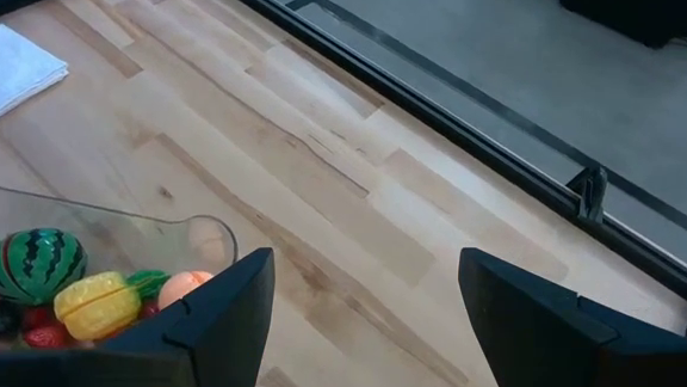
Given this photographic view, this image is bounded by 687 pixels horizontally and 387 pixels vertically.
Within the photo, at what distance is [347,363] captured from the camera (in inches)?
12.92

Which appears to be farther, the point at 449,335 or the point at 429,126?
the point at 429,126

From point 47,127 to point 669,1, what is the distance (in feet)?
8.815

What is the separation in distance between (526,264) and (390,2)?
2.101 meters

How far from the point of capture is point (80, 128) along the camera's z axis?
16.75 inches

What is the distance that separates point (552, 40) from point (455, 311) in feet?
7.415

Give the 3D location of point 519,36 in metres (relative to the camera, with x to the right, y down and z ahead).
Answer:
(0.955, -0.851, 2.116)

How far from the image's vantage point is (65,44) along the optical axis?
491 mm

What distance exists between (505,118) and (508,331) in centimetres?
185.6

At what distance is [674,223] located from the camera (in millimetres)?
1548

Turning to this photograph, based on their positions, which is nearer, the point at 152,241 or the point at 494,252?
the point at 152,241

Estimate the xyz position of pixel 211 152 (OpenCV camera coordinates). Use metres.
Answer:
(-0.145, -0.045, 0.428)

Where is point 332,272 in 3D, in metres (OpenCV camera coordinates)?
(-0.011, 0.075, 0.370)

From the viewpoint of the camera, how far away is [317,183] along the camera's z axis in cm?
42.2

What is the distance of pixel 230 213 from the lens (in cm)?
39.1

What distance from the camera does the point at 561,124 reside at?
70.39 inches

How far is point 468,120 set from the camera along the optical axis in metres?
1.739

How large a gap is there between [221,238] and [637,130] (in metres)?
2.109

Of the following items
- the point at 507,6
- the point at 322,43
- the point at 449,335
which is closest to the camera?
the point at 449,335

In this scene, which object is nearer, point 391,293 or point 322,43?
point 391,293

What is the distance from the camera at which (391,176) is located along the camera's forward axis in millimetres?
438

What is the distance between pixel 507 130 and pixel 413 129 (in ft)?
4.643

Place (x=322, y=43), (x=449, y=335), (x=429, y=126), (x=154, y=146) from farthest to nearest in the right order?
1. (x=322, y=43)
2. (x=429, y=126)
3. (x=154, y=146)
4. (x=449, y=335)
